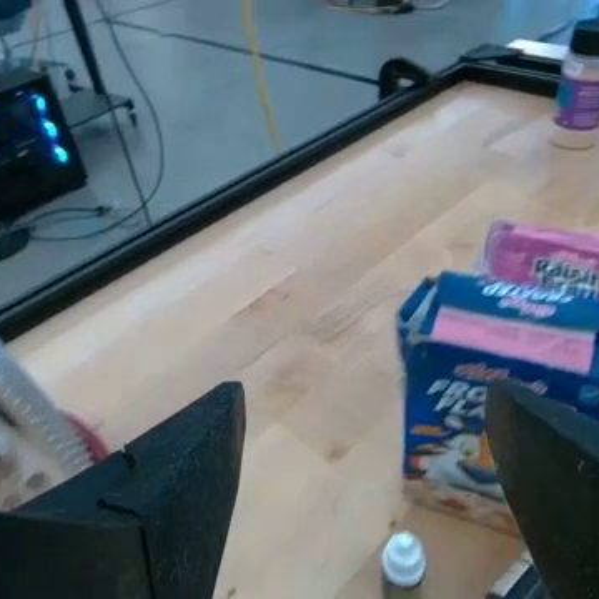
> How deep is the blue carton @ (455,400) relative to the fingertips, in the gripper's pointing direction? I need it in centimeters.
8.9 centimeters
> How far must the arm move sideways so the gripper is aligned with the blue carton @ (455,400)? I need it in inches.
1.8 inches right
